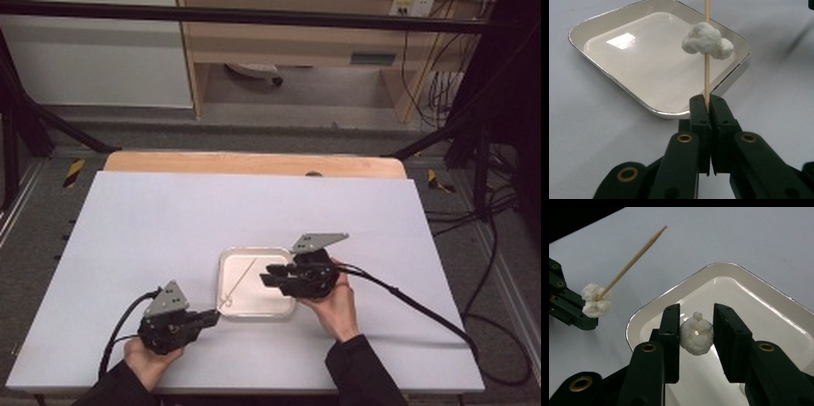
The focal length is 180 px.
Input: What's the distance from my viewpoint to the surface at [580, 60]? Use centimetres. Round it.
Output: 18 centimeters
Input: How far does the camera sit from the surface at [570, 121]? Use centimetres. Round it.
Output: 14 centimeters
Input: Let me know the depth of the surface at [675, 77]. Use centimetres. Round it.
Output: 18 centimeters
